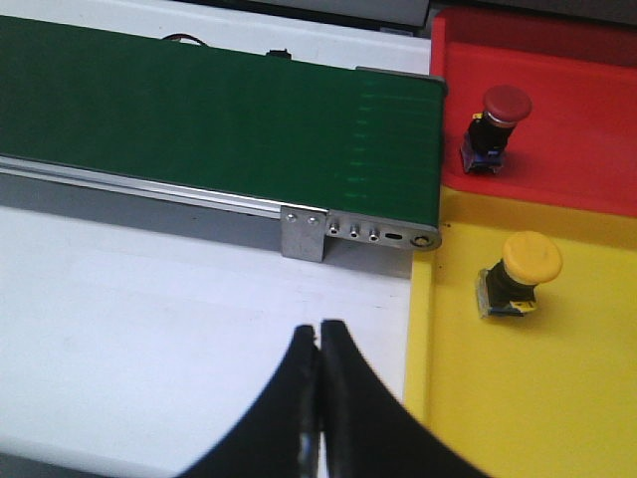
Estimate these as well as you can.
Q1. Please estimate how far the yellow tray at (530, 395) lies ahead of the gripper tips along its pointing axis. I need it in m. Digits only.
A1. 0.184

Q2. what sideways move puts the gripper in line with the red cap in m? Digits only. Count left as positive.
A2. -0.147

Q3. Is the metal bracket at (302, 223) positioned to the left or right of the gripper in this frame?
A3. left

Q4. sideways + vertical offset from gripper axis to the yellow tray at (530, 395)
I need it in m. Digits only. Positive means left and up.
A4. -0.145, -0.159

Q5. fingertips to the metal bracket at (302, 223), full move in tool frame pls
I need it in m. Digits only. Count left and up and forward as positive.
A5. 0.014, -0.050, 0.234

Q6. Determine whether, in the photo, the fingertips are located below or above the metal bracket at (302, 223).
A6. below

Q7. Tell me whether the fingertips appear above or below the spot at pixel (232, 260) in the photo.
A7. below

